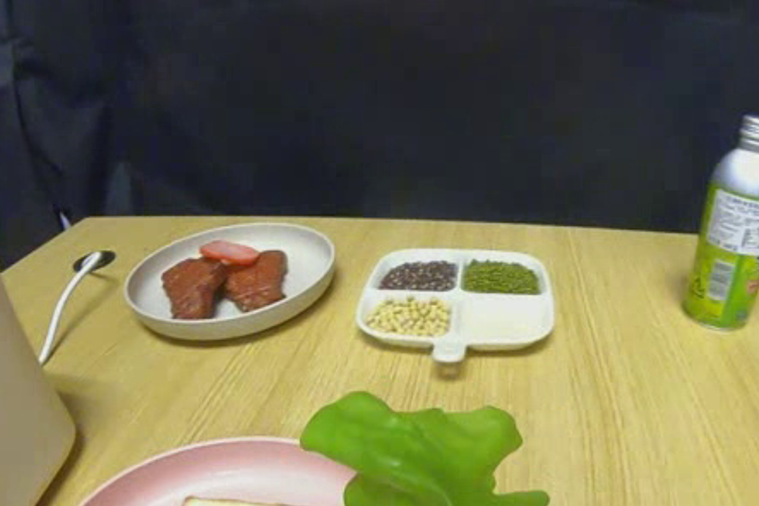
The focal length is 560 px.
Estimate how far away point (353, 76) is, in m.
0.697
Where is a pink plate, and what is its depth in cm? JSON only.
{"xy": [251, 469], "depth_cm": 29.3}
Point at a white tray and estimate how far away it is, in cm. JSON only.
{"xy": [502, 323], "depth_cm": 46.7}
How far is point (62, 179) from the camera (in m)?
0.812
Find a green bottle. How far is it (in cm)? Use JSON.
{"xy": [746, 189], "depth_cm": 40.8}
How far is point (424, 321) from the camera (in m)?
0.469
